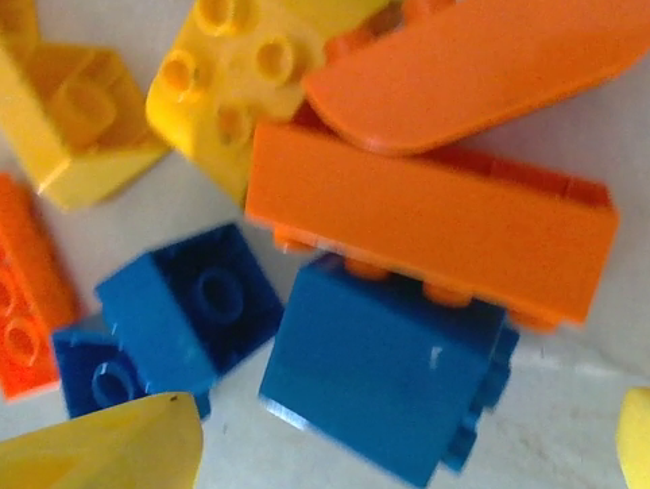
Drag the small blue brick @ [97, 372] horizontally toward the nearest side edge of the frame. Which of its sides is at the front, right or left? left
If the small blue brick @ [97, 372] were moved halfway toward the blue lego @ [394, 372], would it then be left of the blue lego @ [394, 372] in the camera's view? yes
